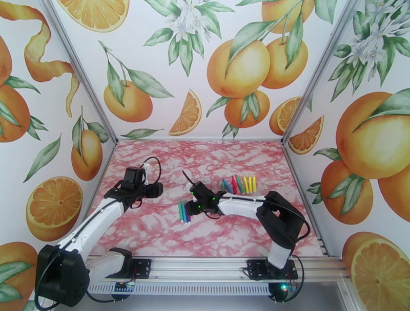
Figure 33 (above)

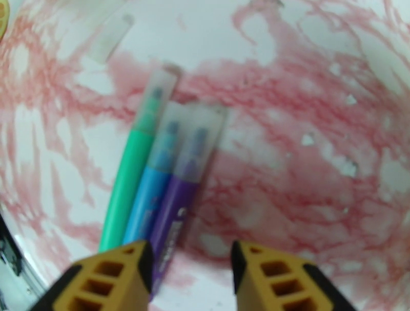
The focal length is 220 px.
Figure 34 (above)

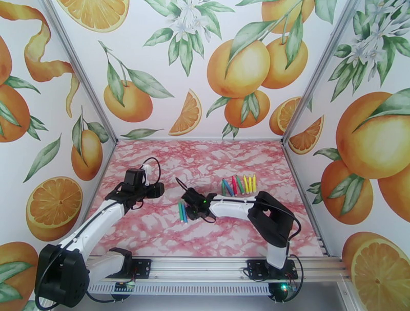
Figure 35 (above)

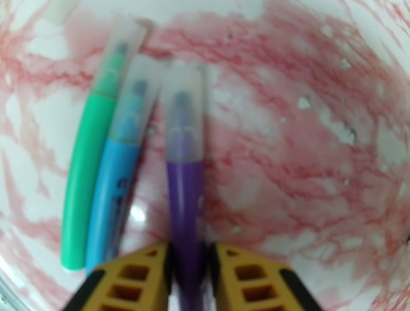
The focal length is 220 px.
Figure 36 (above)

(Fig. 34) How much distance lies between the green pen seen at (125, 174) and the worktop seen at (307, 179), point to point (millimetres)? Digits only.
97
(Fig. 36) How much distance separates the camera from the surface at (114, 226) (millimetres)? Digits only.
85
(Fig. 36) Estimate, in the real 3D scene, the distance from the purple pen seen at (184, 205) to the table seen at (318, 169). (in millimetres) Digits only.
63
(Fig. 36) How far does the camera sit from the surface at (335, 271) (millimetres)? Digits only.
87
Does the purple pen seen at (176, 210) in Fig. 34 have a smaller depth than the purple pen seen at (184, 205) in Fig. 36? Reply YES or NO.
NO.
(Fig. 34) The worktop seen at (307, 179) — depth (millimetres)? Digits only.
97
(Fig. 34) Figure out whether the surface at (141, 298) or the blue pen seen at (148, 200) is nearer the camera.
surface at (141, 298)
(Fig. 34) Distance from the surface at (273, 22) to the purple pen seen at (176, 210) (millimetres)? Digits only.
119
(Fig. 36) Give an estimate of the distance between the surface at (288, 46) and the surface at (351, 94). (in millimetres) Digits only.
41
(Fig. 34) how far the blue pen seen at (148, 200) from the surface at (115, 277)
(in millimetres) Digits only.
46
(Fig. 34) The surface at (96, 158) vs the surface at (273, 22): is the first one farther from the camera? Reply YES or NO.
YES.
